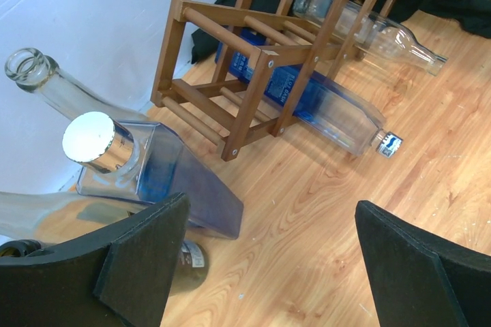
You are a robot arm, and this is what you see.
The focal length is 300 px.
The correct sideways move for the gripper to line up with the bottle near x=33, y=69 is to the left.
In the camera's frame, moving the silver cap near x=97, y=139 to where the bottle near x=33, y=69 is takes 73 mm to the left, 55 mm up and 41 mm forward.
